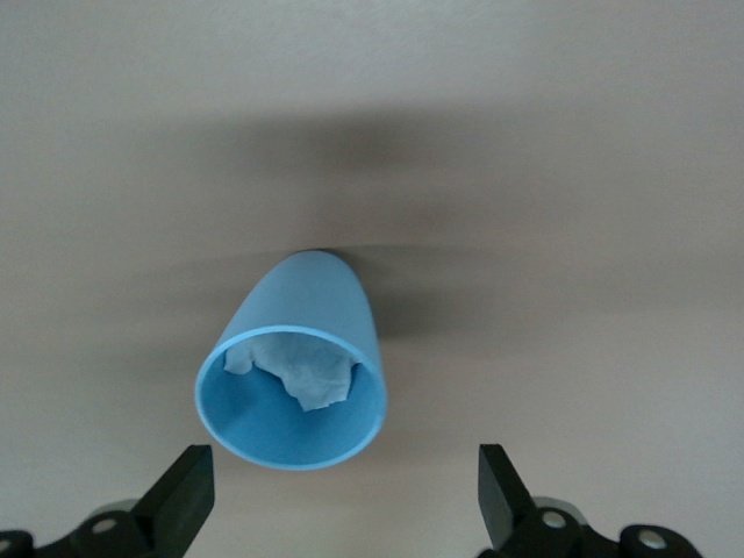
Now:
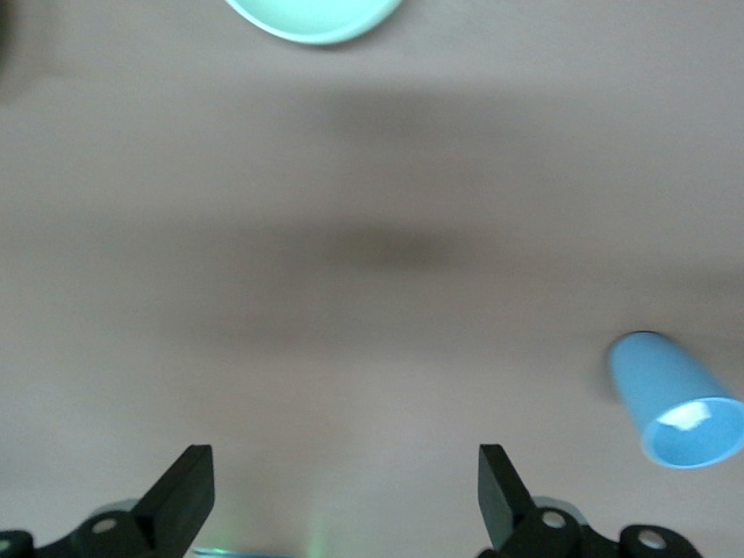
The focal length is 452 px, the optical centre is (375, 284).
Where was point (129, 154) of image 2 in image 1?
[194, 62]
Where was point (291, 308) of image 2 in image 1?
[445, 296]
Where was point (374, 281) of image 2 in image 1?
[576, 238]
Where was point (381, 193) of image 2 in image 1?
[604, 87]
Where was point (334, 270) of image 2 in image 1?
[516, 226]
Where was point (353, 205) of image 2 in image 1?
[558, 112]
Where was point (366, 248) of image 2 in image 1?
[570, 184]
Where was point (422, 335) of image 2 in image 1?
[636, 314]
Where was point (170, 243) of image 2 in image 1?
[260, 212]
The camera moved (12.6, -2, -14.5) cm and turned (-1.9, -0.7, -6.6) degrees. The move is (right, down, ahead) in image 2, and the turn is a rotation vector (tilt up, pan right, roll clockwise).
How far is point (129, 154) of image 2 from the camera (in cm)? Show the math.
Match in image 1: (194, 62)
Lens distortion: small
With the camera's turn undone = (194, 62) rotated by (1.9, 0.7, 6.6) degrees = (225, 25)
Disparity in y = 25 - 154 = -129 px
Pixels from centre = 25 - 284 = -259 px
Depth = (focal length * move down - pixels from centre * move ahead) / disparity = (452 * (-2) - (-259) * (-14.5)) / (-129) = (-904 - 3755.5) / (-129) = -4659.5 / (-129) = 36.1 cm
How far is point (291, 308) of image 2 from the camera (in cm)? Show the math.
Match in image 1: (445, 296)
Lens distortion: small
With the camera's turn undone = (445, 296) rotated by (1.9, 0.7, 6.6) degrees = (450, 289)
Disparity in x = 450 - 291 = 159 px
Pixels from centre = 450 - 375 = 75 px
Depth = (focal length * move right - pixels from centre * move ahead) / disparity = (452 * 12.6 - 75 * (-14.5)) / 159 = (5695.2 - (-1087.5)) / 159 = 6782.7 / 159 = 42.7 cm
